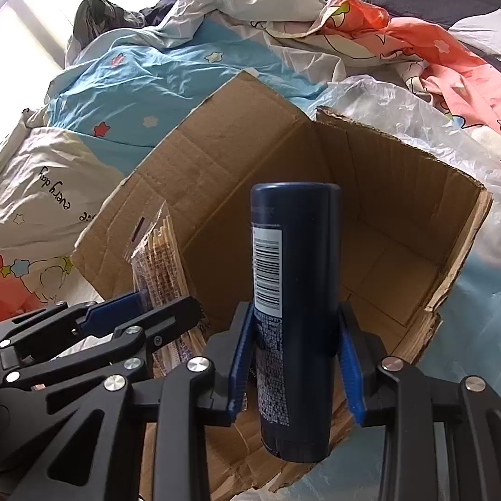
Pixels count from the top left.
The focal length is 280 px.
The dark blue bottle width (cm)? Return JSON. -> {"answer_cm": 3.1}
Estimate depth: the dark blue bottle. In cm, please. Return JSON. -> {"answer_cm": 9.3}
